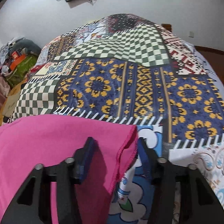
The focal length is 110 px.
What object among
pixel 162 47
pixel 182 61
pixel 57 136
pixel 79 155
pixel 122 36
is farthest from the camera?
pixel 122 36

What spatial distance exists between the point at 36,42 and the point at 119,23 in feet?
5.013

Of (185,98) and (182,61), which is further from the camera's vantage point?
(182,61)

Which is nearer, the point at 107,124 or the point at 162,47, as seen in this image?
the point at 107,124

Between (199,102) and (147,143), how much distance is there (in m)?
0.097

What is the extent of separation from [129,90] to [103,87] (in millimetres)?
41

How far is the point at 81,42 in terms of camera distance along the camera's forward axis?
0.357 metres

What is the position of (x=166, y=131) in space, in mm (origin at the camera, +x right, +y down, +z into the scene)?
(64, 22, 111)

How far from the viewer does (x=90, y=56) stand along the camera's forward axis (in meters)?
0.198

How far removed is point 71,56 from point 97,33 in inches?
9.44

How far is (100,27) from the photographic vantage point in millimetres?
347

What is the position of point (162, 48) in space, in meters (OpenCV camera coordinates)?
(0.109, -0.139, 0.184)

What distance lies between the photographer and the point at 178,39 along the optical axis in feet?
0.677

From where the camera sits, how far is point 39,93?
16.8 centimetres

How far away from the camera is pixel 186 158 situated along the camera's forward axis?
8.1 centimetres

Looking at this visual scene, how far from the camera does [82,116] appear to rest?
151 millimetres

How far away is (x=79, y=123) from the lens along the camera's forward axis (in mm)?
126

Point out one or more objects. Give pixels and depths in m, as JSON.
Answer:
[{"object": "pink pants", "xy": [40, 146], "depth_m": 0.106}]
